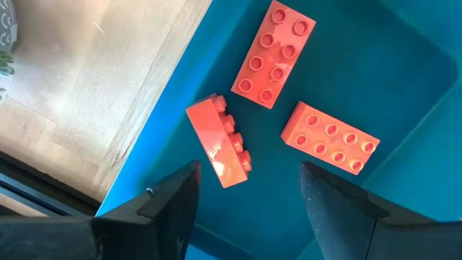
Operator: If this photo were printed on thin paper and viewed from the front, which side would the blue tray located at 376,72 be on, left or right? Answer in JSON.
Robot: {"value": "right"}
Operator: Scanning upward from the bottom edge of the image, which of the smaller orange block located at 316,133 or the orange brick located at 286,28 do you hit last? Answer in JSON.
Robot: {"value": "the orange brick"}
